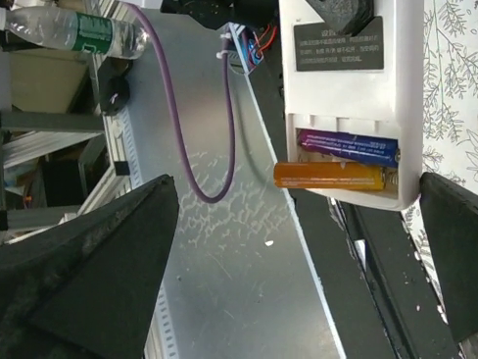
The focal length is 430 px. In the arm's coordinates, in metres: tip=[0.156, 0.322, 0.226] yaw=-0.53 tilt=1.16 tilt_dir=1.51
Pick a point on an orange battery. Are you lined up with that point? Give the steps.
Orange battery: pixel (329, 175)
Spot straight below the gripper: (319, 179)
Error right in the image ≈ 0.003 m
Error up in the image ≈ 0.002 m
Image right, in the arm's axes = (cos(yaw), sin(yaw)) = (cos(-0.53), sin(-0.53)) = (0.863, -0.506)
Image up, in the arm's axes = (-sin(yaw), cos(yaw)) = (0.506, 0.863)
Move = error right × image right + error up × image up = 0.003 × (0.863, -0.506) + 0.002 × (0.506, 0.863) = (0.004, 0.000) m
Target = tip + move = (0.156, 0.322) + (0.004, 0.000) = (0.160, 0.322) m
Distance to move = √(0.004² + 0.000²) = 0.004 m
Lined up (within 0.02 m)? 0.004 < 0.02, so yes
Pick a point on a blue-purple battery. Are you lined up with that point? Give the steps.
Blue-purple battery: pixel (370, 150)
Spot straight below the gripper: (319, 179)
Error right in the image ≈ 0.019 m
Error up in the image ≈ 0.010 m
Image right, in the arm's axes = (cos(yaw), sin(yaw)) = (cos(-0.53), sin(-0.53)) = (0.863, -0.506)
Image up, in the arm's axes = (-sin(yaw), cos(yaw)) = (0.506, 0.863)
Move = error right × image right + error up × image up = 0.019 × (0.863, -0.506) + 0.010 × (0.506, 0.863) = (0.021, -0.001) m
Target = tip + move = (0.156, 0.322) + (0.021, -0.001) = (0.177, 0.321) m
Distance to move = √(0.021² + (-0.001)²) = 0.021 m
Lined up (within 0.02 m)? 0.021 ≥ 0.02, so no
